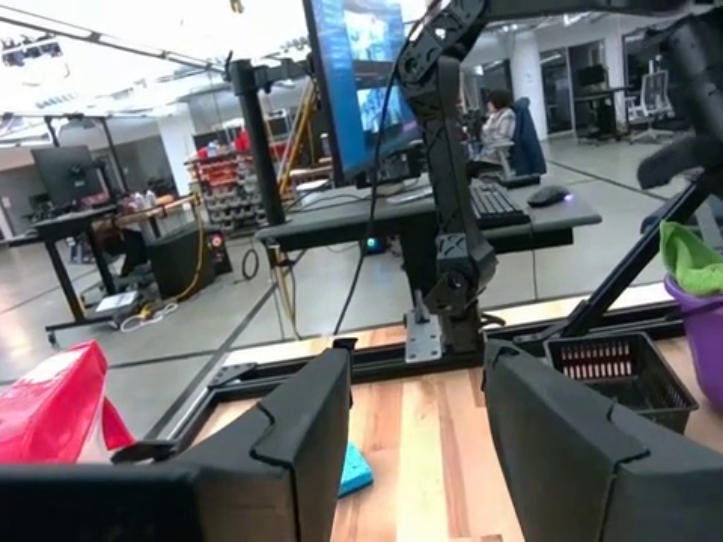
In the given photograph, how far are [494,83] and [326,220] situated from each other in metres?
4.70

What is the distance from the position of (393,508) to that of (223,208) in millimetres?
5162

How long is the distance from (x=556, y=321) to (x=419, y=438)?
0.964ft

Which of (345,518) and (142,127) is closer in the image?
(345,518)

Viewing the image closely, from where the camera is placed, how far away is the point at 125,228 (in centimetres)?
445.3

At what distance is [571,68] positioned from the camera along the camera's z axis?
5235mm

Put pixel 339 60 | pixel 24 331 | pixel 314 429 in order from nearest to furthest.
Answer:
pixel 314 429 < pixel 339 60 < pixel 24 331

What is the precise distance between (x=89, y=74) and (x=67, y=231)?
2.22 m

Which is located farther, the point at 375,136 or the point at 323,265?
the point at 323,265

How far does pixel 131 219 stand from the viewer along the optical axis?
432.4 centimetres

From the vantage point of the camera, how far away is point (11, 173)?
534.3 centimetres

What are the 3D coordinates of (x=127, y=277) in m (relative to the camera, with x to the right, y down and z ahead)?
(-2.108, 0.062, 4.437)

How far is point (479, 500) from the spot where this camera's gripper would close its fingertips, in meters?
0.38

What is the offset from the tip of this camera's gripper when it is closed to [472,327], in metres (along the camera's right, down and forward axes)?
(0.134, 0.055, 0.534)

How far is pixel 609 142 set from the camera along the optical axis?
5654 millimetres

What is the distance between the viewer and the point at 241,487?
0.04 meters

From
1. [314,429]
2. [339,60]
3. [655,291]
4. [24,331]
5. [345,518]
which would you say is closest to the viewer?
[314,429]

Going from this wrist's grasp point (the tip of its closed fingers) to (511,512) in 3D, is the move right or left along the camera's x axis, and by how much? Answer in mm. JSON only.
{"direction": "right", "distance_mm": 114}

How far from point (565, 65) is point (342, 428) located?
19.804 ft

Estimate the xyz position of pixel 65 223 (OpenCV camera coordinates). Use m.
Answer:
(-2.170, -0.347, 3.617)

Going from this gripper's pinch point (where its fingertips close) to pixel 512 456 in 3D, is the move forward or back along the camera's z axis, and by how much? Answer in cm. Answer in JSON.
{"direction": "back", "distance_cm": 2.2}

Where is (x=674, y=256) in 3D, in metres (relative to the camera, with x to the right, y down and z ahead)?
(0.301, -0.014, 0.459)

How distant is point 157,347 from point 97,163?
1639mm

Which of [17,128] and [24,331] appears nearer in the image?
[24,331]

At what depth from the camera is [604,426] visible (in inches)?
2.60

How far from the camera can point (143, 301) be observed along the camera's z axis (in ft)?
13.98

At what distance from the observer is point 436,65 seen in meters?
0.54
